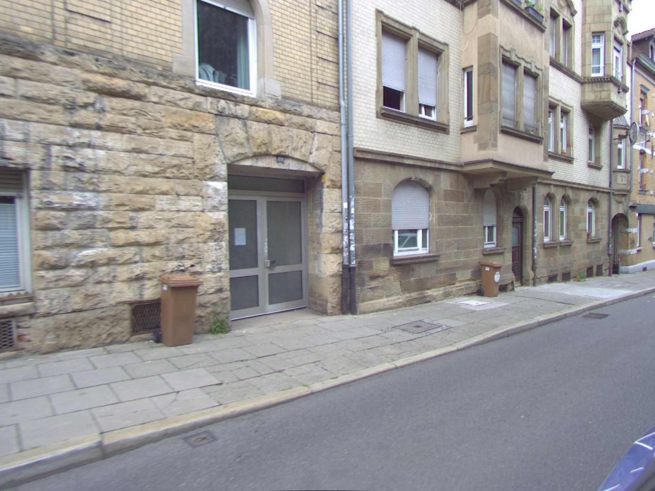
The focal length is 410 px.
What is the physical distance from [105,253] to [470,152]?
28.7ft

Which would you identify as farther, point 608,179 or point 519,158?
point 608,179

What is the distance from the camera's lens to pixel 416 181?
380 inches

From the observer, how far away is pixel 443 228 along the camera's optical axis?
1013 cm

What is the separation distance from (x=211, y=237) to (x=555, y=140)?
1389 centimetres

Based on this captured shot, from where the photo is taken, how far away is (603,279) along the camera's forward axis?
1615 centimetres

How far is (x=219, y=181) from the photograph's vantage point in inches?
249

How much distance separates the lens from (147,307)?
5807 millimetres

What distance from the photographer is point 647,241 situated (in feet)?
76.8

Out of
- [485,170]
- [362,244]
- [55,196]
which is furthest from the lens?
[485,170]

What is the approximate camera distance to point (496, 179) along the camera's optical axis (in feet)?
35.0

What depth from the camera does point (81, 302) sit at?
16.8 feet

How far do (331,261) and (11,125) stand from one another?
17.2 ft

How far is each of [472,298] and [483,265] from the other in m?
1.30

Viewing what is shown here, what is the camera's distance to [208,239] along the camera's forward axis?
626 centimetres

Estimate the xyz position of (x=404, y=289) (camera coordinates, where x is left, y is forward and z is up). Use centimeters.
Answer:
(-174, 921, -96)

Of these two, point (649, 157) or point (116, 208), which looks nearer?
point (116, 208)

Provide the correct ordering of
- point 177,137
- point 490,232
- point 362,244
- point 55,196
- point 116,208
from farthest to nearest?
point 490,232
point 362,244
point 177,137
point 116,208
point 55,196

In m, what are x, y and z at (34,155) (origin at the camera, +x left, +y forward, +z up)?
(3.45, 4.72, 1.02)

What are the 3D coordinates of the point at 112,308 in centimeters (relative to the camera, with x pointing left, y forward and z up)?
(285, 535, -81)

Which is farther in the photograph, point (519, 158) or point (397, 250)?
point (519, 158)

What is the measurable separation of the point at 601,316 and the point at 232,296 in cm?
820

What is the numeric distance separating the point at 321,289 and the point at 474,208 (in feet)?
17.7
